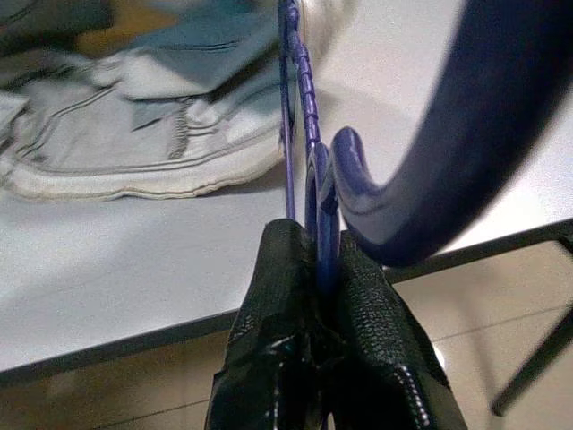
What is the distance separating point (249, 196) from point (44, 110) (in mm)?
219

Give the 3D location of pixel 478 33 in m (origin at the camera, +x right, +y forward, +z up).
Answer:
(0.023, 0.043, 0.022)

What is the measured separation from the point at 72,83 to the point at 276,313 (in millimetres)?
352

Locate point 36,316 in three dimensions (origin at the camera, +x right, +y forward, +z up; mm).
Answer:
(-126, 183, -52)

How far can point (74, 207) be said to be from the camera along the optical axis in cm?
24.1

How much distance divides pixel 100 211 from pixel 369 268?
0.21 m

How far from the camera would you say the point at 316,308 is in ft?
0.21

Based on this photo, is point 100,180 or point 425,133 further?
point 100,180

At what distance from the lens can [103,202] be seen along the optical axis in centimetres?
24.1

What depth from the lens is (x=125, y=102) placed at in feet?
0.96

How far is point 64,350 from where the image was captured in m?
0.17

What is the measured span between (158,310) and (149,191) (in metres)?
0.09

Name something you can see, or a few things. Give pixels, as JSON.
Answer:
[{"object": "thin purple-blue hanger", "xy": [308, 107]}]

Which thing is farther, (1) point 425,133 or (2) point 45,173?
(2) point 45,173

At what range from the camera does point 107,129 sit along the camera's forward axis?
0.29m

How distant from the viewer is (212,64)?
0.29 m

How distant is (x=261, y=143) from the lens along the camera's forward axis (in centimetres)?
23.1

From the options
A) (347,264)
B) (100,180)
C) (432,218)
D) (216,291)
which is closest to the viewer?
(432,218)
